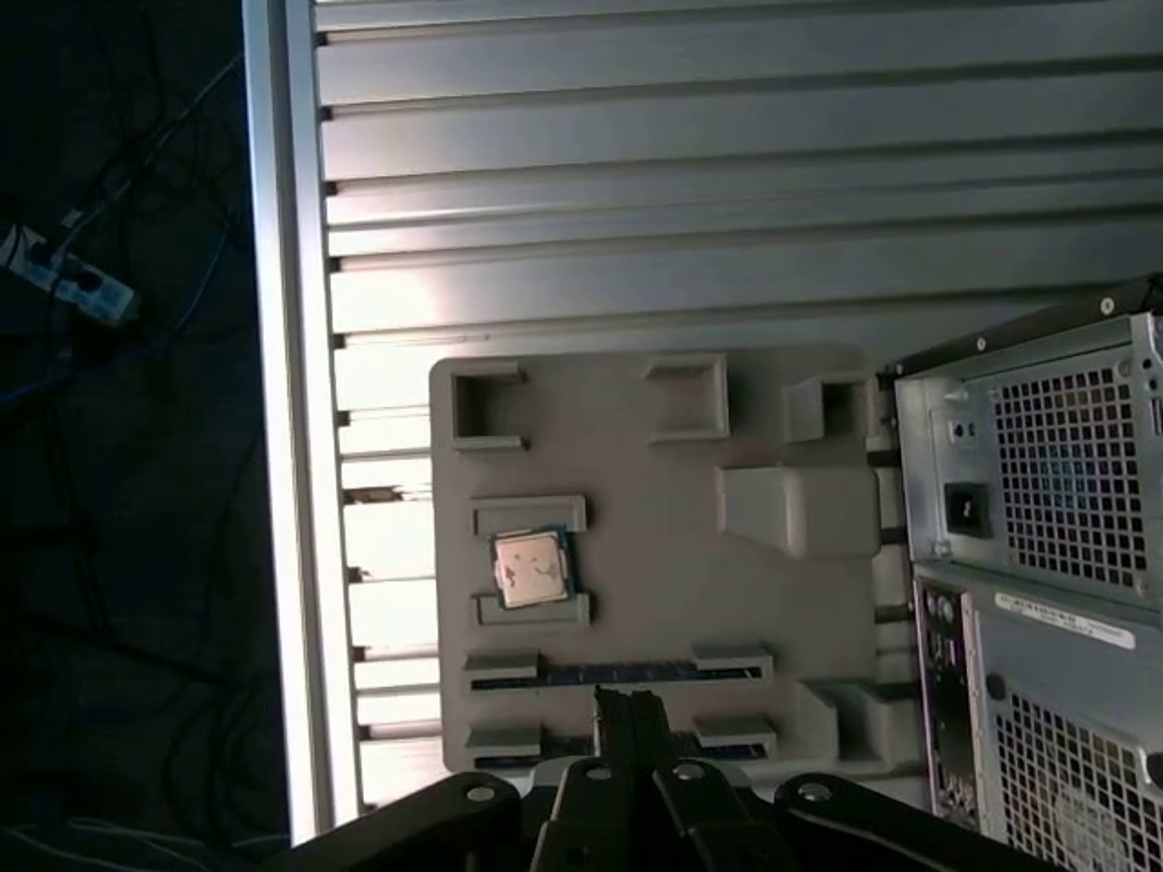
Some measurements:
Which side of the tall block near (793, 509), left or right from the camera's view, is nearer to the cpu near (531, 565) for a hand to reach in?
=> left
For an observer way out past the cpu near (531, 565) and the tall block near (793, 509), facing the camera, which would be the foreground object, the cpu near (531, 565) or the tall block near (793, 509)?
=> the cpu
